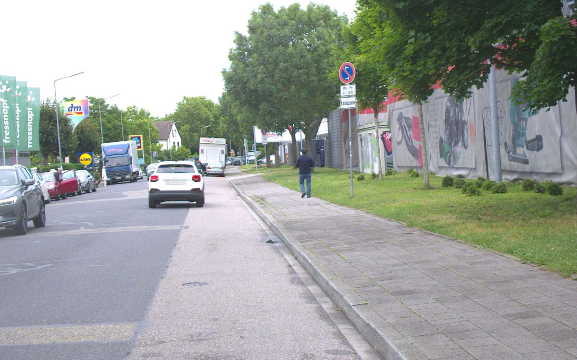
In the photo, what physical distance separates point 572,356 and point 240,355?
2.54m

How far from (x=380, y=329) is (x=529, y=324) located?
3.89 feet

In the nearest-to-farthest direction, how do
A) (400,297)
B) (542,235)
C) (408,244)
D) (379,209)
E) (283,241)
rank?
(400,297) < (542,235) < (408,244) < (283,241) < (379,209)

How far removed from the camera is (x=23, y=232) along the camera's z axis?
24.5 meters

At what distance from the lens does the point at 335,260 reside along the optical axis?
1380 centimetres

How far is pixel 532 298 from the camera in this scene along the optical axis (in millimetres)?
9179

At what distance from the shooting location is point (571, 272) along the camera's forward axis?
1023 cm

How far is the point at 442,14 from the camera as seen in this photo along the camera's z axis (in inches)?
704

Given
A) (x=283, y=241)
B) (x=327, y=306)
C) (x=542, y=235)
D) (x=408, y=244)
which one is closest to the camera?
(x=327, y=306)

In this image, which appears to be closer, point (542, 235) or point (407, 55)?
point (542, 235)

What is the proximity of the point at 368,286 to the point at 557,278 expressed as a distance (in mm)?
1979

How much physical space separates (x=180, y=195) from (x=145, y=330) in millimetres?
23592

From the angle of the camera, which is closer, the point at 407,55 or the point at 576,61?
the point at 576,61

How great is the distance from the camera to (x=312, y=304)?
10931 millimetres

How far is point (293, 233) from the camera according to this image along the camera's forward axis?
19025 mm

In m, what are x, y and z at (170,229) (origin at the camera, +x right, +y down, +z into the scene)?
(-2.51, 1.15, 22.30)

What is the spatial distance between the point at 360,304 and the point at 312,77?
4917cm

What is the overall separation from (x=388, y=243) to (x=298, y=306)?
4883 millimetres

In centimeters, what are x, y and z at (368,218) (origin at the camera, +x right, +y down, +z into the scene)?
(166, 85, 2090)

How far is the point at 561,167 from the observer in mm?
25774

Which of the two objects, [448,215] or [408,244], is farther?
[448,215]

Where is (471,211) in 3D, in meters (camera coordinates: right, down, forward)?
(3.45, 0.66, 19.24)

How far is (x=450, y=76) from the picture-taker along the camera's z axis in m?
19.8
